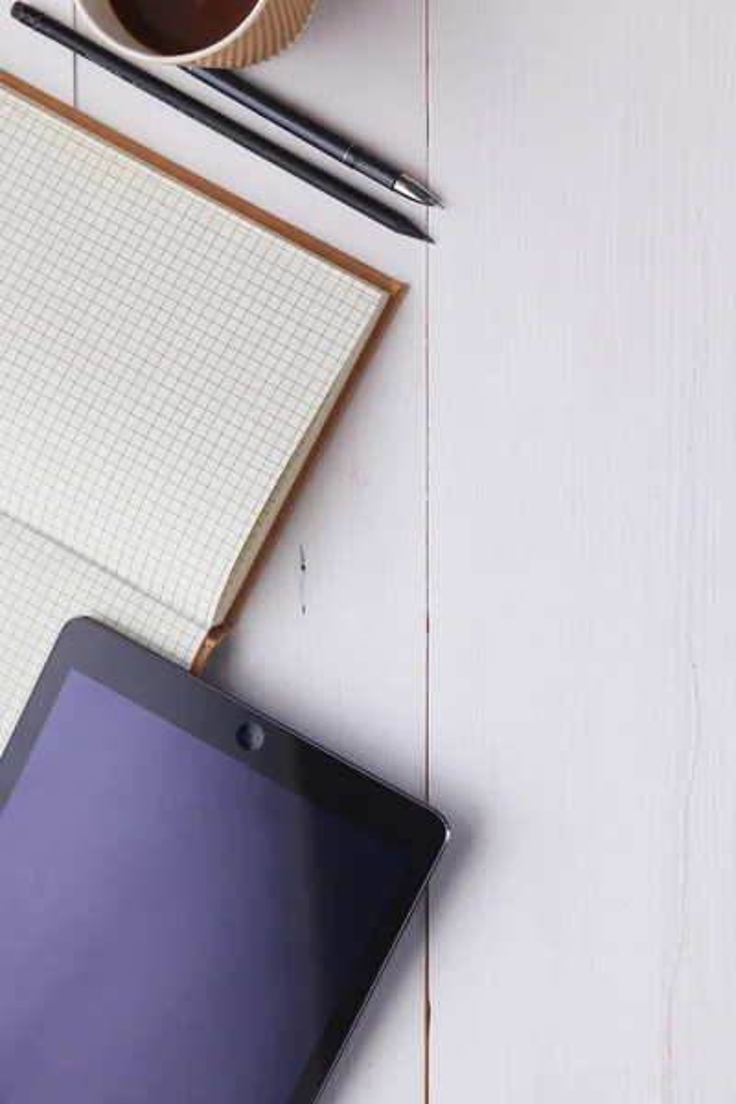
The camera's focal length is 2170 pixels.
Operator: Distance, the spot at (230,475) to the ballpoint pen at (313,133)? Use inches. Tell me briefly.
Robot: The distance of the spot at (230,475) from the ballpoint pen at (313,133) is about 5.3 inches.
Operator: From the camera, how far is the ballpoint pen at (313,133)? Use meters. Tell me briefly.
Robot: The distance from the camera to the ballpoint pen at (313,133) is 0.833 meters.
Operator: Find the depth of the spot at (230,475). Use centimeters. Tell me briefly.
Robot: The spot at (230,475) has a depth from the camera of 83.3 centimeters.
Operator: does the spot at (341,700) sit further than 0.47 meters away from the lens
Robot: Yep.
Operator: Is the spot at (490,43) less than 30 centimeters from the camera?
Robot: Nope.
